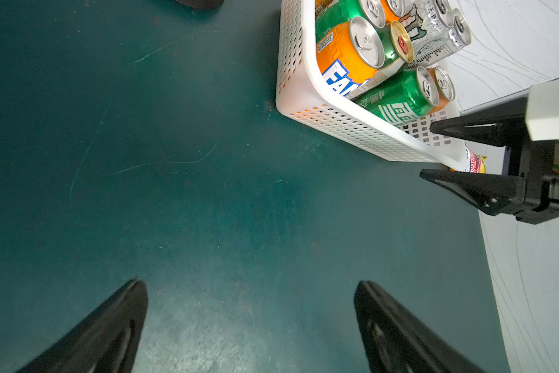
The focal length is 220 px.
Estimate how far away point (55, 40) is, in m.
0.190
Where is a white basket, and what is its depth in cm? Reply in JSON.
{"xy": [308, 102], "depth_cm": 24.9}
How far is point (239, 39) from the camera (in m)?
0.297
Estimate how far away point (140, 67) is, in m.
0.223
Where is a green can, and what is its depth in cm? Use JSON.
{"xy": [401, 100], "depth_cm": 28.6}
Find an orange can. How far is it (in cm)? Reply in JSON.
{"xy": [351, 53], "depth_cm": 21.9}
